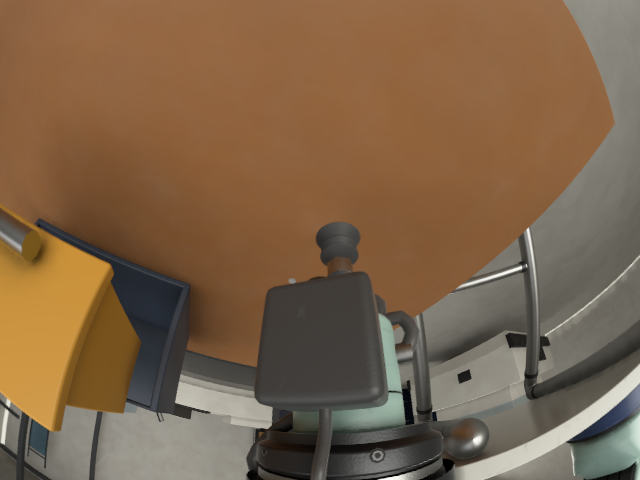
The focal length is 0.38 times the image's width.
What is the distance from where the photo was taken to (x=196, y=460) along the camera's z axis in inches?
126.86

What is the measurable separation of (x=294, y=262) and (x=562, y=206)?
6.083 feet

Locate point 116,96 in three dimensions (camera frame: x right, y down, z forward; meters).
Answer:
(-0.137, -0.097, 0.102)

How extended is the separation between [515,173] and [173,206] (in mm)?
281

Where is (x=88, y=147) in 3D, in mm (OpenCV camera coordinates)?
(-189, -75, 123)

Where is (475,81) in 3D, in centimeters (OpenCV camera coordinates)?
(9.4, -9.6, 10.4)

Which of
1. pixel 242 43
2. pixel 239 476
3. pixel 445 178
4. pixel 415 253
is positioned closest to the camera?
pixel 242 43

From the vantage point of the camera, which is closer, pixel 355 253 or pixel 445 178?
pixel 355 253

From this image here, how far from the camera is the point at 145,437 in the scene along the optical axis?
299.8 cm

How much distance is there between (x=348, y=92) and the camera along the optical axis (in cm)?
11.8

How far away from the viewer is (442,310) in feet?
6.18

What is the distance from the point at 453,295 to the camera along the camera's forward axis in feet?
5.60

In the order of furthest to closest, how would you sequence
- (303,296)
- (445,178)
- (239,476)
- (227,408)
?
1. (239,476)
2. (227,408)
3. (445,178)
4. (303,296)

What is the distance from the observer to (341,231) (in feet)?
0.41

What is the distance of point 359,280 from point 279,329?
0.98 inches

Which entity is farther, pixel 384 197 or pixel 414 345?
pixel 384 197

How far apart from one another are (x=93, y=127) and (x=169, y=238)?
0.407ft

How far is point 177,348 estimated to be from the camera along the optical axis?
24.2 cm

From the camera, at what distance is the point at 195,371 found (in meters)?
2.87

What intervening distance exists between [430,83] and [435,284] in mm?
212

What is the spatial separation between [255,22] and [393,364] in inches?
6.56

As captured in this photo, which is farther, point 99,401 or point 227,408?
point 227,408

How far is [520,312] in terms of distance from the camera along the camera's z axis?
216.1cm
